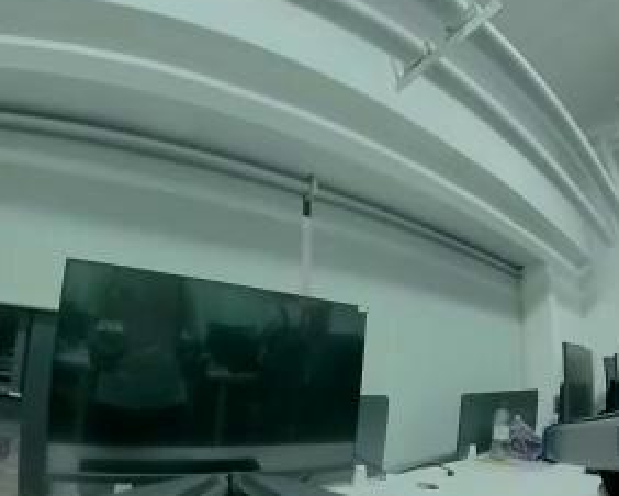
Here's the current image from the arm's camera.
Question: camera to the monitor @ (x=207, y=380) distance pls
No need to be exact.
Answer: About 53 centimeters.

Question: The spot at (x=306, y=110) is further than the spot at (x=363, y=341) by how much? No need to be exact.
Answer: About 51 centimeters.

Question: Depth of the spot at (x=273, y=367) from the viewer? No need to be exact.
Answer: About 61 centimeters.

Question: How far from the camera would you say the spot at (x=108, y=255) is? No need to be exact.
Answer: About 88 centimeters.

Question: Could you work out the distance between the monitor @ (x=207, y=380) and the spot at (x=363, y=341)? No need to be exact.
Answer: About 38 centimeters.

